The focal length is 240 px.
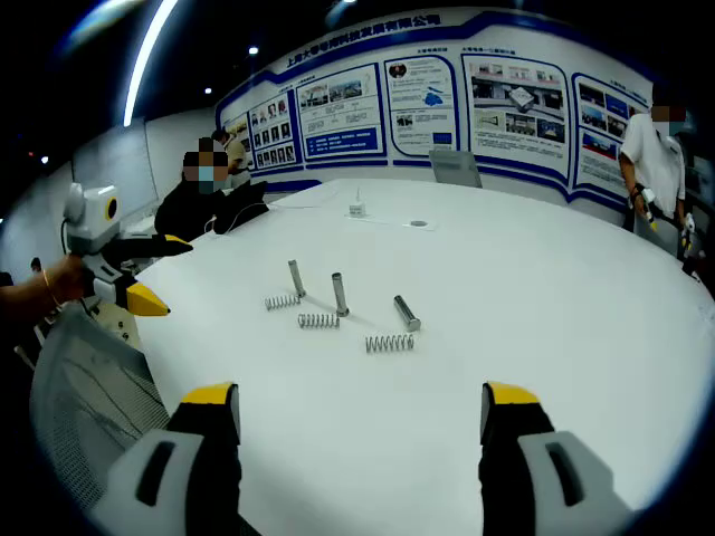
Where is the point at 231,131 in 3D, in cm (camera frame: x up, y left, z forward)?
(268.4, 240.2, 324.6)

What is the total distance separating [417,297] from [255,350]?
224 mm

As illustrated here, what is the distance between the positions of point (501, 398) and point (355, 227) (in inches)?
20.86

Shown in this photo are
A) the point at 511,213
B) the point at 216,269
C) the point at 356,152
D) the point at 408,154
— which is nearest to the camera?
the point at 216,269

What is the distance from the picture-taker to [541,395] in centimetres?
15.9

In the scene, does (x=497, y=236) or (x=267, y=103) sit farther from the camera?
(x=267, y=103)

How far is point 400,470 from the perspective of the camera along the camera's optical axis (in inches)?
5.25

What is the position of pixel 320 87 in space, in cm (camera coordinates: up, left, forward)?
(223.5, 49.3, 209.0)

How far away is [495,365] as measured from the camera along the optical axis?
0.673ft

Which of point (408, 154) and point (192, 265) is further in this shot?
point (408, 154)

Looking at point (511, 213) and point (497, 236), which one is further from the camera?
point (511, 213)

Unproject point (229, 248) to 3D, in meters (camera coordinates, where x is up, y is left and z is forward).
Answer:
(0.074, 0.351, 0.552)

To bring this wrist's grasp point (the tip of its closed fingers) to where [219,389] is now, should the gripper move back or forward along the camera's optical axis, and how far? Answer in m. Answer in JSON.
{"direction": "back", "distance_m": 0.038}

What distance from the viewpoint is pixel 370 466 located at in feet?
0.457

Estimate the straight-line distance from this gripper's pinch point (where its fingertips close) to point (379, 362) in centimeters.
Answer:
11.1

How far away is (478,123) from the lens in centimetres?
155.3

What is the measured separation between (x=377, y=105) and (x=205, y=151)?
6.231 ft

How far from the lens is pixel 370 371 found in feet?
0.733

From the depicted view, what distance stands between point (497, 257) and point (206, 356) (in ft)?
1.649

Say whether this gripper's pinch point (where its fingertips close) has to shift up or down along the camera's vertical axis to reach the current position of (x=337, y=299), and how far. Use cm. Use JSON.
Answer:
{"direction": "up", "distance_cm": 3.3}

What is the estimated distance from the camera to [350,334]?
0.270 m

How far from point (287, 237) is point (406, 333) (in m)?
0.413

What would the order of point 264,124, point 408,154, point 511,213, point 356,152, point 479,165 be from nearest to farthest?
1. point 511,213
2. point 479,165
3. point 408,154
4. point 356,152
5. point 264,124

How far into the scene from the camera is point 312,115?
236.9 centimetres

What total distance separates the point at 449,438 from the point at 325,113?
118.11 inches

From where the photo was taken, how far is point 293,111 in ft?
8.040

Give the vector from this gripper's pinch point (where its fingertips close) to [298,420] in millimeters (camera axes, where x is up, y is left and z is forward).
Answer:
(-68, 61, 52)
